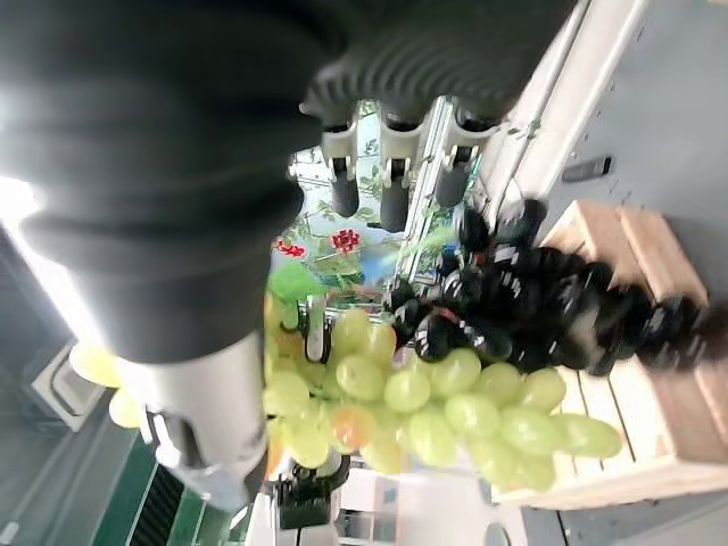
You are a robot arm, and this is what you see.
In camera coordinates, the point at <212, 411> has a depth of 88 mm.
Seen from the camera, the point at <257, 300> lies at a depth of 79 mm.
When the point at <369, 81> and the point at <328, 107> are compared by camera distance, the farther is the point at <328, 107>.
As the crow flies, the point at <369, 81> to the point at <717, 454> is 448 mm.
